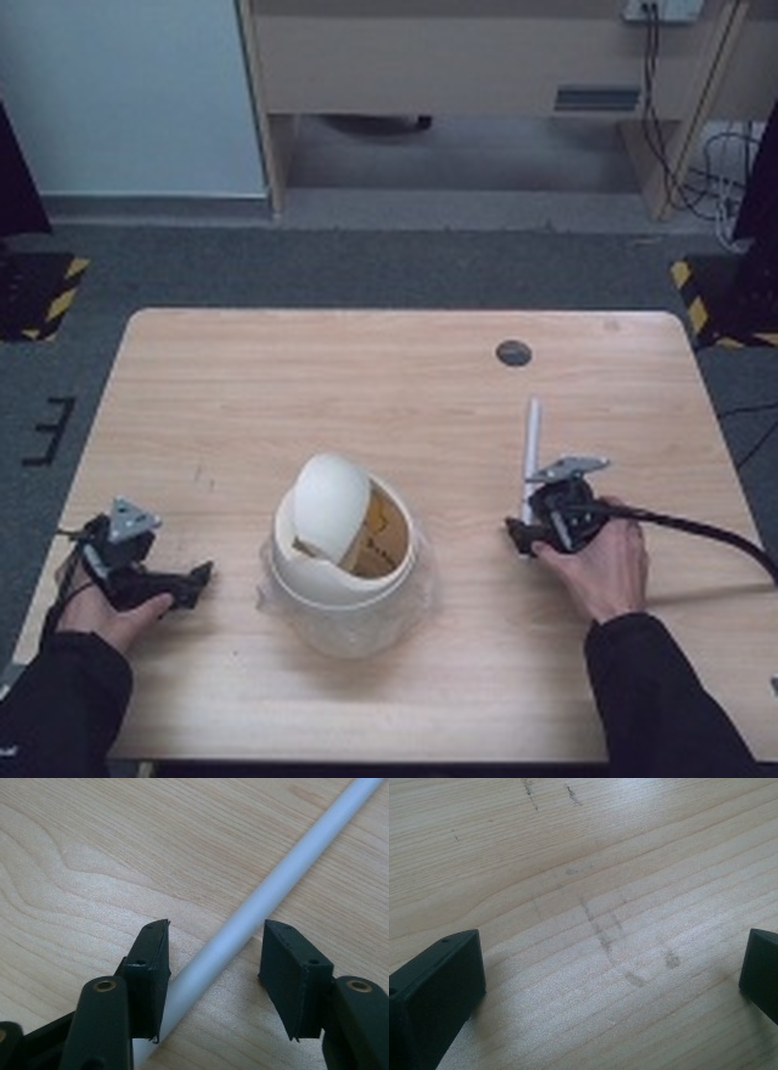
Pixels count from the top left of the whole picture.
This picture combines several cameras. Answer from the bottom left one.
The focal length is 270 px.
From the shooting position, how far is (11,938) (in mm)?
114

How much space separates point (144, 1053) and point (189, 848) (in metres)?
0.094

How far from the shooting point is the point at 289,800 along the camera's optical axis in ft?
0.474

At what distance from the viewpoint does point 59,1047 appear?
6.0 centimetres

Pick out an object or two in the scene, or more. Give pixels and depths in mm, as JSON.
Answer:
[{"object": "tube", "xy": [276, 882], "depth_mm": 119}]

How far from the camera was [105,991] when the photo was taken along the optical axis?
0.206 feet

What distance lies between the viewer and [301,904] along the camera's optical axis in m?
0.122

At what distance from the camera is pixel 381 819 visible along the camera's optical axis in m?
0.141

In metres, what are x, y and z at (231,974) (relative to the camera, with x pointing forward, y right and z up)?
(0.110, 0.015, -0.021)

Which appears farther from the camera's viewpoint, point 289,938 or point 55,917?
point 55,917

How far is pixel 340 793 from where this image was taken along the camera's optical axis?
147 mm

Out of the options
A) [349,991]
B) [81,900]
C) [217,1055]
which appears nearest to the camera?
[349,991]

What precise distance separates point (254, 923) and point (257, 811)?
6.6cm

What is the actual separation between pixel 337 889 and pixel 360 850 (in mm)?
28

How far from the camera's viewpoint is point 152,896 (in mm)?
122

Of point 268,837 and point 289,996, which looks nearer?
point 289,996

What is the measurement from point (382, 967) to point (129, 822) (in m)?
0.137

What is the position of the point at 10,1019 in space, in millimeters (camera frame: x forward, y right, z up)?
(103, -72, -37)
